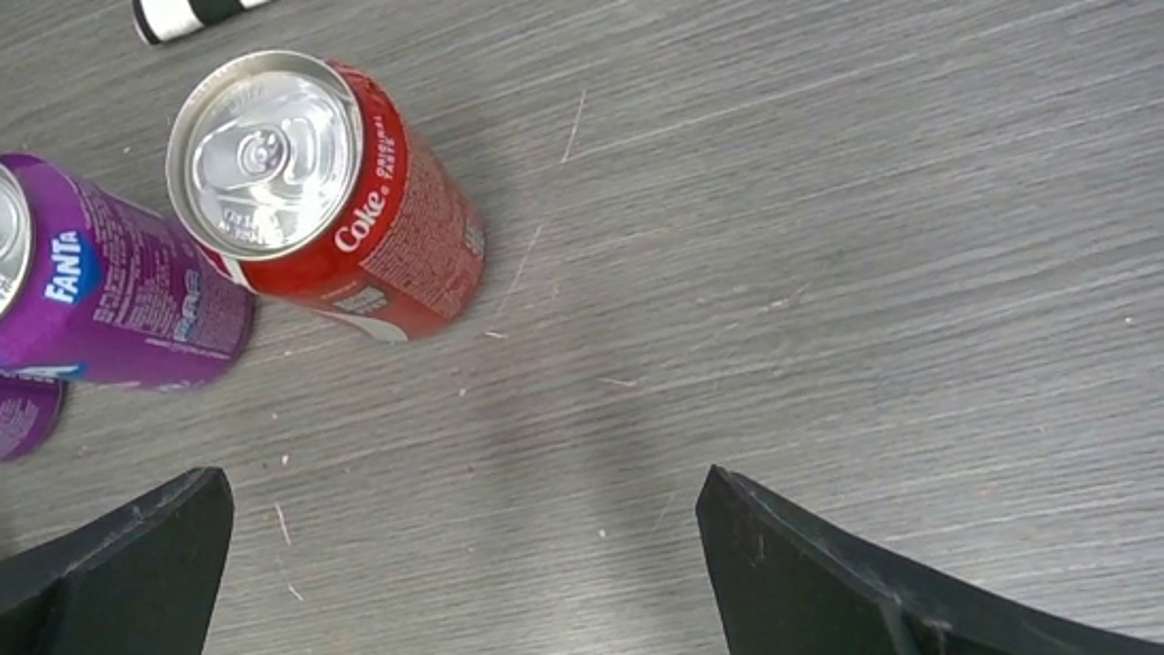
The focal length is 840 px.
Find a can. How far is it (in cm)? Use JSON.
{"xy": [304, 183], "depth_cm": 20.5}
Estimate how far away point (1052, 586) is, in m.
0.255
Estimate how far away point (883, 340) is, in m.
0.273
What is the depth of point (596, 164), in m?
0.303
